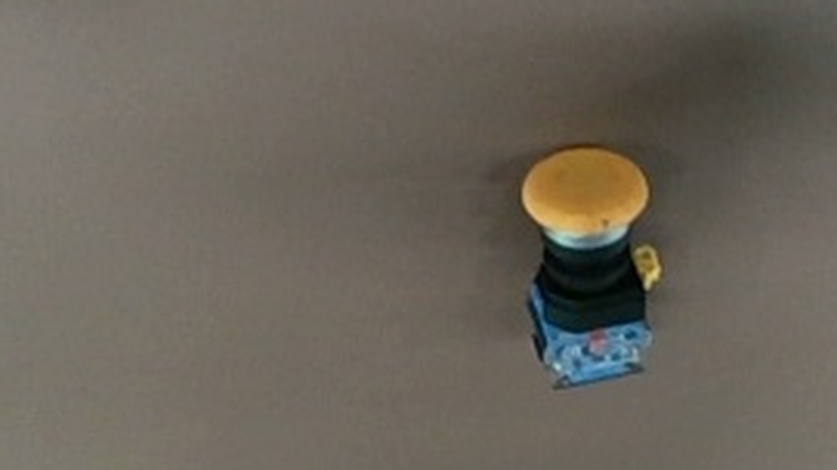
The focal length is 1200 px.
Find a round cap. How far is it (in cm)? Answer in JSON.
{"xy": [585, 193], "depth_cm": 36.7}
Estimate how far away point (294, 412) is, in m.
0.420
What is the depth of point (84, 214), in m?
0.360
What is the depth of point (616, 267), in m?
0.381
